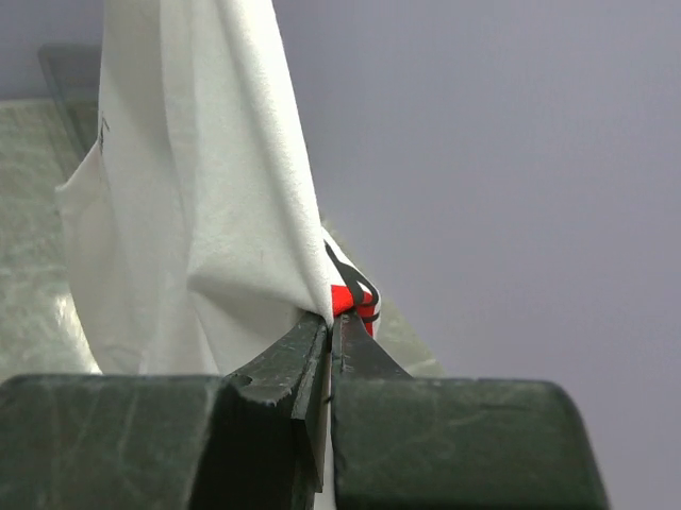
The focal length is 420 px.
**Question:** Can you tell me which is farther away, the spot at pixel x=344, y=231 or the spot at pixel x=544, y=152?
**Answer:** spot at pixel x=344, y=231

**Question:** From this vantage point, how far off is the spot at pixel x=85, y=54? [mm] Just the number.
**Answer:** 754

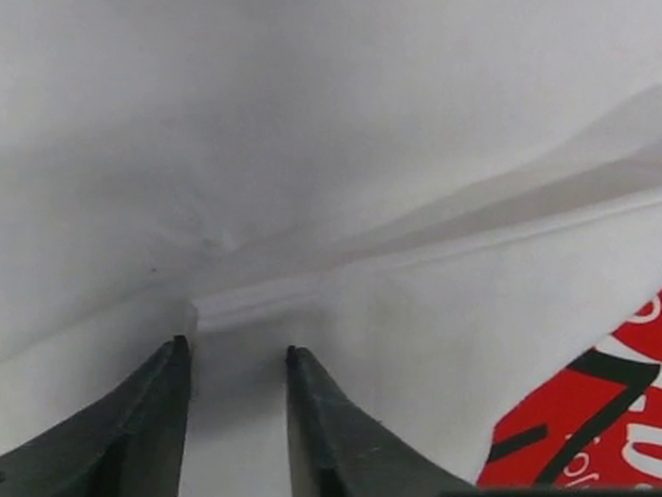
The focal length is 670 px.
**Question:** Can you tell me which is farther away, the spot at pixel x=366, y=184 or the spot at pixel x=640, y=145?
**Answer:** spot at pixel x=640, y=145

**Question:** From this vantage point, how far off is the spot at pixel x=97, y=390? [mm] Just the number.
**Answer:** 138

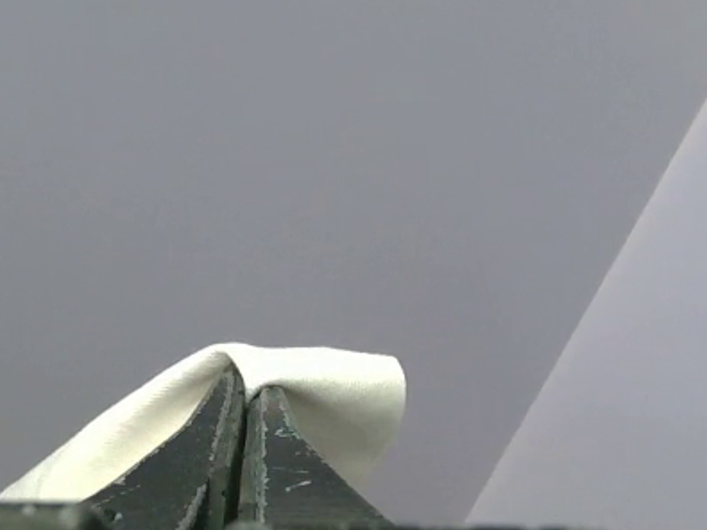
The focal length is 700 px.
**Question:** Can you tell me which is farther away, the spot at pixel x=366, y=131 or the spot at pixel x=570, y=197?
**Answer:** spot at pixel x=570, y=197

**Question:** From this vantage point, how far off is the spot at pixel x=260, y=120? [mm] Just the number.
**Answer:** 610

